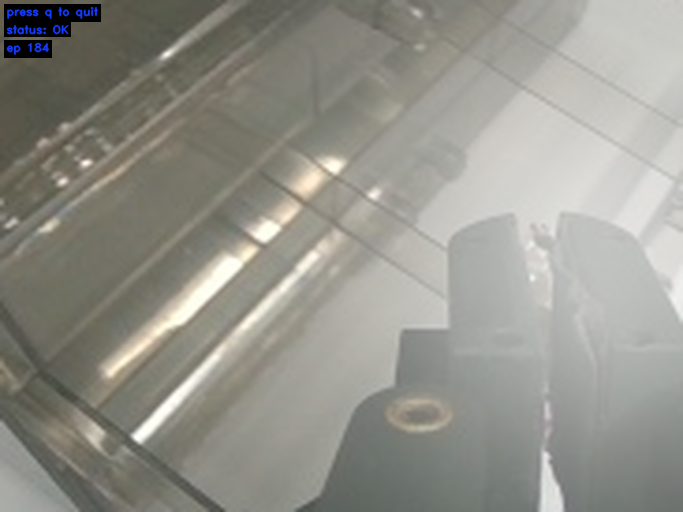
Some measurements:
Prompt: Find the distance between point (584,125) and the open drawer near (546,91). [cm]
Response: 1.9

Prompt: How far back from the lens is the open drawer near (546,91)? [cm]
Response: 27.7

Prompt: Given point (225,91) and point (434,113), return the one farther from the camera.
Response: point (434,113)

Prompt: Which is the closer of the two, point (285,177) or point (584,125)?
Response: point (285,177)

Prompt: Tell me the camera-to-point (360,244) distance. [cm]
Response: 24.0

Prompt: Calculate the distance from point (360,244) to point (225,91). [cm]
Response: 10.4

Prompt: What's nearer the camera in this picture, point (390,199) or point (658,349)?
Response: point (658,349)

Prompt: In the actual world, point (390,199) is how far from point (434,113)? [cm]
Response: 2.7

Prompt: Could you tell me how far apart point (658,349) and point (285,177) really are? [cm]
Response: 11.2

